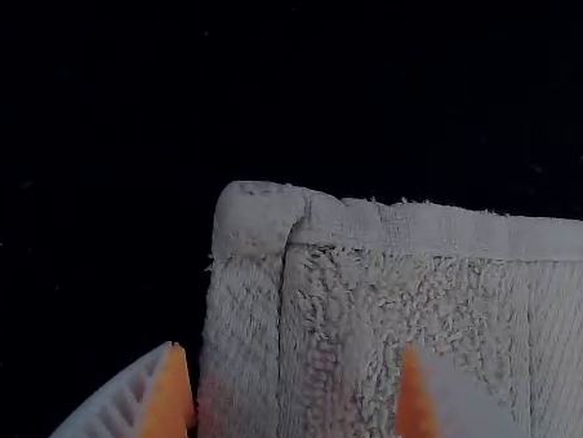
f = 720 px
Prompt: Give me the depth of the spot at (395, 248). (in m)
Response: About 0.124m from the camera.

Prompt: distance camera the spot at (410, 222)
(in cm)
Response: Around 12.6cm.

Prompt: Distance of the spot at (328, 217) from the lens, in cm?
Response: I'd estimate 12.0cm.

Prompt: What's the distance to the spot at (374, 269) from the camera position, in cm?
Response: The spot at (374, 269) sits about 12.2cm away.

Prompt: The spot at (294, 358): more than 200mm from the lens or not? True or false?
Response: False

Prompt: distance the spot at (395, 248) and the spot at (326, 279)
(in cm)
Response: Close to 1.4cm.

